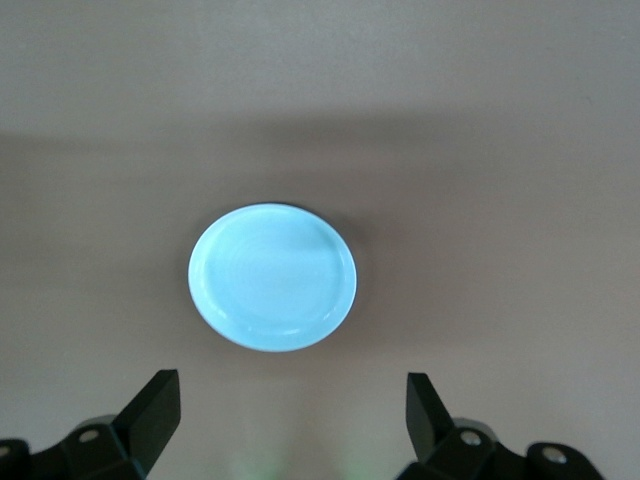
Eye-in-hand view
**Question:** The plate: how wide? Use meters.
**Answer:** Approximately 0.187 m.

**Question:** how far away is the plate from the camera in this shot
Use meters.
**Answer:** Approximately 0.439 m.

